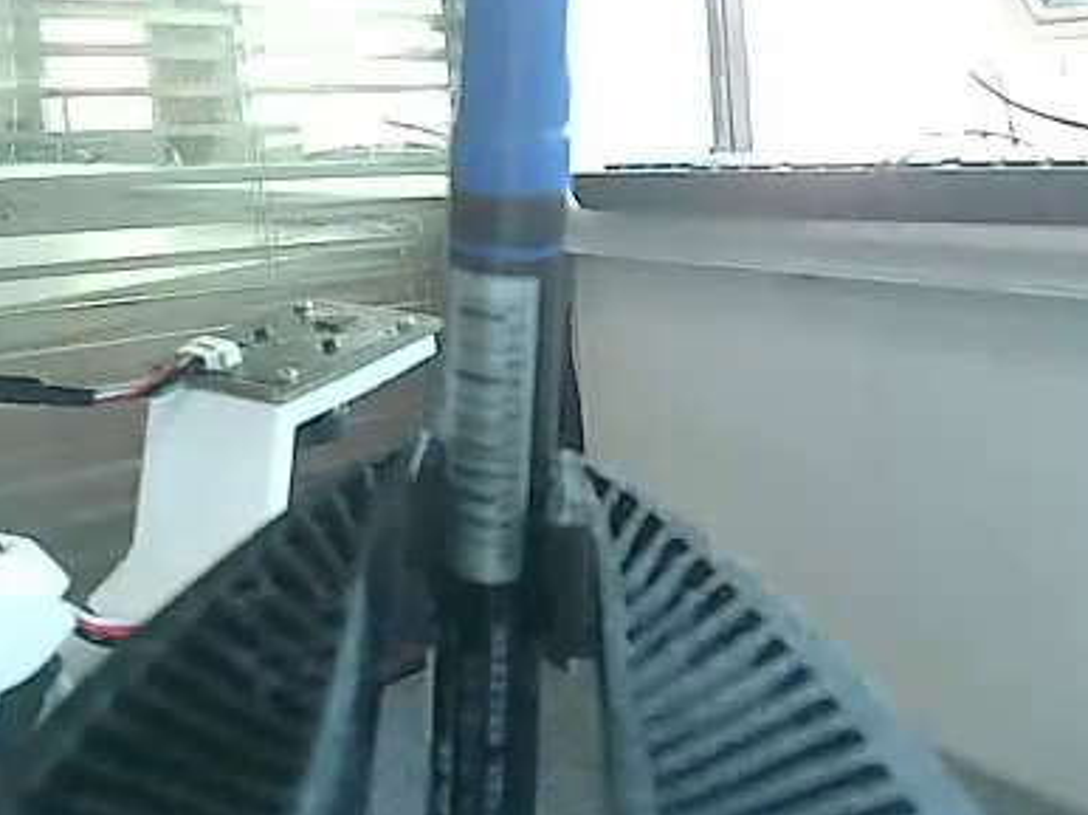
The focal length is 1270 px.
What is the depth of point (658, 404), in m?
0.762
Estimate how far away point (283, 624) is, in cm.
9.9
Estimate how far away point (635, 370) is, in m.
0.773
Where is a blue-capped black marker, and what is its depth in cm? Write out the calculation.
Location: (508, 193)
Endpoints: (443, 383), (555, 388)
Span in the image = √((555 − 443)² + (388 − 383)²) = 112 px
Real span ≈ 1.1 cm
Depth = focal length × real span ÷ span in the image = 1270 × 1.1 ÷ 112 = 12.5 cm
